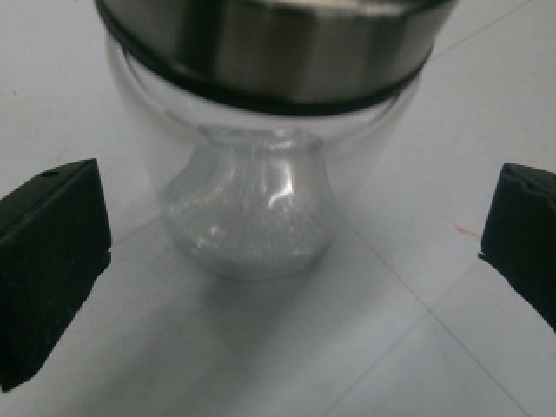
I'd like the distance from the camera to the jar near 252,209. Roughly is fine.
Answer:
156 mm.
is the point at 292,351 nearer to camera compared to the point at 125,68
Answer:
Yep.
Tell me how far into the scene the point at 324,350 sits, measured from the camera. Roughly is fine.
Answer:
132 mm.
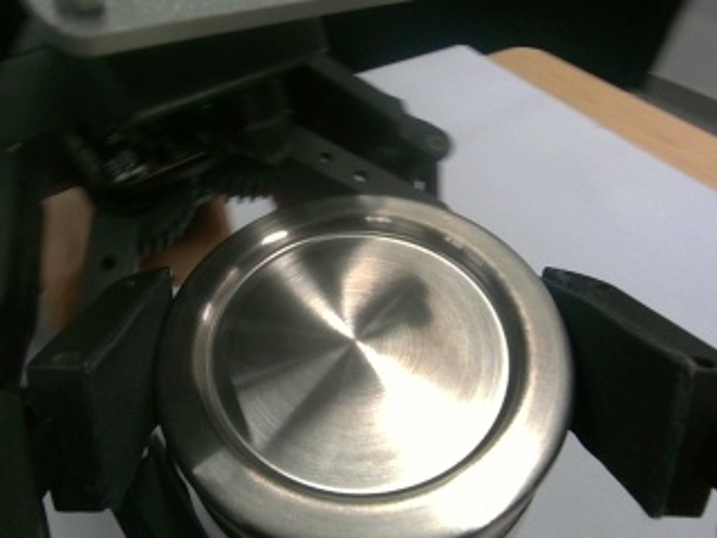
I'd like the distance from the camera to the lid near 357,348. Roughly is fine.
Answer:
80 mm.
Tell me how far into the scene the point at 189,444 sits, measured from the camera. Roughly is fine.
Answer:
69 mm.
